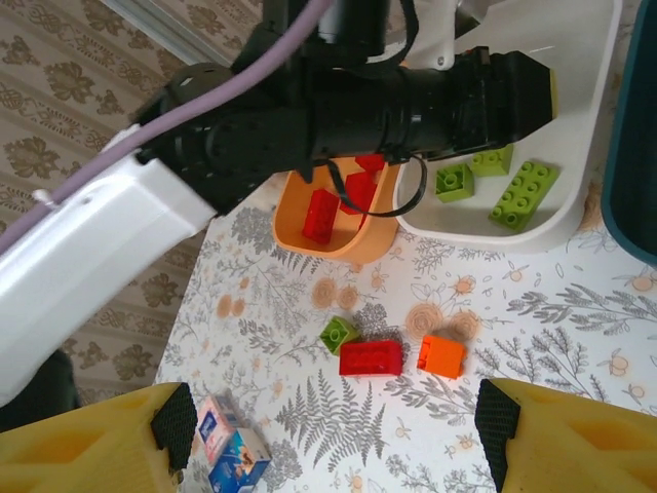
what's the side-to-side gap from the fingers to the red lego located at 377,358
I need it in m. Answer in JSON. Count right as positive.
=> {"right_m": 0.045}
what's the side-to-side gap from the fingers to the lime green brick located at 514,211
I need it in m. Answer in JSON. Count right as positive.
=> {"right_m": 0.166}
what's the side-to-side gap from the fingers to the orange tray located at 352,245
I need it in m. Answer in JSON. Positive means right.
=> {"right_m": 0.022}
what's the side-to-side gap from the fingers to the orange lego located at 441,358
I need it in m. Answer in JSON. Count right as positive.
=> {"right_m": 0.096}
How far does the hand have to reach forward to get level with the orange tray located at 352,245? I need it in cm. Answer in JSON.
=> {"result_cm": 29.7}
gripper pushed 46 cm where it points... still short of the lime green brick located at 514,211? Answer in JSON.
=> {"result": false}
